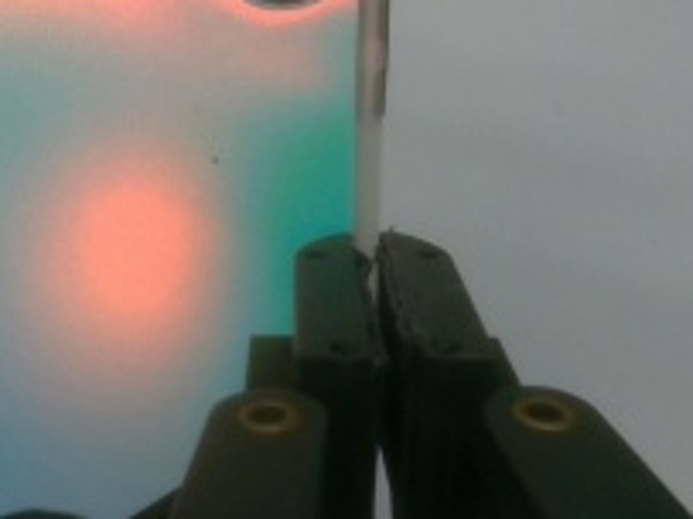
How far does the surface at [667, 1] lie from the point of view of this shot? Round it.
28 centimeters from the camera.
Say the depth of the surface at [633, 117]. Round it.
I'd say 26 centimeters.
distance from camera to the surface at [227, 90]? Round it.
The depth is 9 centimeters.
